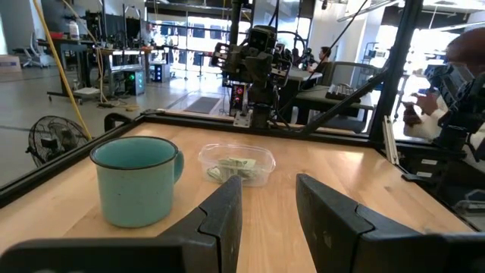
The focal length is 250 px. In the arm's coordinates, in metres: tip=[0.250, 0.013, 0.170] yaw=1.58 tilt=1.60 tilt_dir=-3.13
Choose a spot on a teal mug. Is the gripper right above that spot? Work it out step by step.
Teal mug: pixel (154, 173)
Going straight down, the gripper lands: below the picture
Offset right in the picture ≈ -0.115 m
Offset up in the picture ≈ 0.183 m
Picture right, in the arm's axes = (cos(yaw), sin(yaw)) = (cos(1.58), sin(1.58)) = (-0.009, 1.000)
Picture up, in the arm's axes = (-sin(yaw), cos(yaw)) = (-1.000, -0.009)
Move = offset right × picture right + offset up × picture up = -0.115 × (-0.009, 1.000) + 0.183 × (-1.000, -0.009) = (-0.182, -0.117) m
Goal = tip + move = (0.250, 0.013) + (-0.182, -0.117) = (0.068, -0.104) m
Length of the move = √((-0.182)² + (-0.117)²) = 0.216 m
Lined up (within 0.02 m)? 0.216 ≥ 0.02, so no
